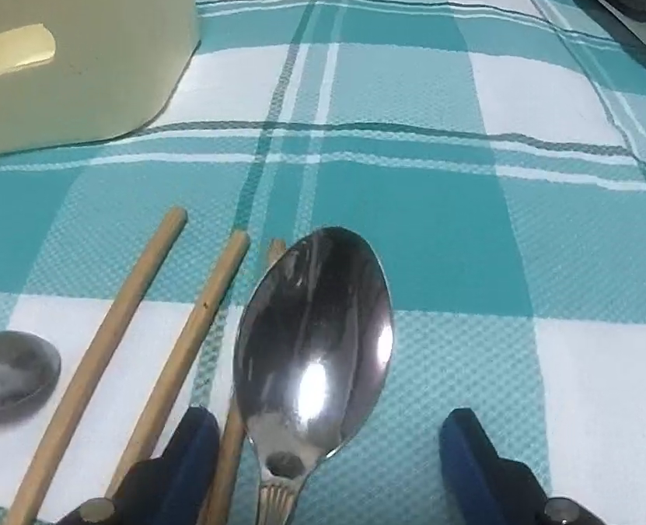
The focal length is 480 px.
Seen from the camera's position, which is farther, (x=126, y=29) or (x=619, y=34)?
(x=619, y=34)

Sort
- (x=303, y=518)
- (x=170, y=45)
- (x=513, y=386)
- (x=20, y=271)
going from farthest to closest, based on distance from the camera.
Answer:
(x=170, y=45)
(x=20, y=271)
(x=513, y=386)
(x=303, y=518)

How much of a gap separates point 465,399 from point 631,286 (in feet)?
0.267

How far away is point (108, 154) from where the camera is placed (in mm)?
199

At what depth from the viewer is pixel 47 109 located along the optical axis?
0.188 m

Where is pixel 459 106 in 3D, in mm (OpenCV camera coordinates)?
(65, -76, 215)

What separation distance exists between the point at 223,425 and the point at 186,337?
0.099ft

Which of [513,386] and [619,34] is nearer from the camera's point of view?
[513,386]

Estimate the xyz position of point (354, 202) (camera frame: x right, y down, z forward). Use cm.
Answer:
(1.1, -2.2, 17.3)

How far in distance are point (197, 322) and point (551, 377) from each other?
107 millimetres

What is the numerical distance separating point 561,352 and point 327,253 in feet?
0.255

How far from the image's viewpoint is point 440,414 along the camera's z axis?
0.121m

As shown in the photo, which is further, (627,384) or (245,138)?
(245,138)

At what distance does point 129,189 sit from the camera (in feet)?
0.597

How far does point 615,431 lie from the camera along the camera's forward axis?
114 millimetres

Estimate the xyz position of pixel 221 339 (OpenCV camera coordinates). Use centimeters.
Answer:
(-3.0, 2.3, 13.8)

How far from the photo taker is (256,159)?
0.191 metres

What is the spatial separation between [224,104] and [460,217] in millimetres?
124

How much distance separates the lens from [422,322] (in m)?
0.140

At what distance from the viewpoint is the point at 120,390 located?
127 mm

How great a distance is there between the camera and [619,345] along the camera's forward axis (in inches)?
5.18

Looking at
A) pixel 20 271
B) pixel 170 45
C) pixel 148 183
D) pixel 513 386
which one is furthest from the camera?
pixel 170 45

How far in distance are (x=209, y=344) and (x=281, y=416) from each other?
0.129ft
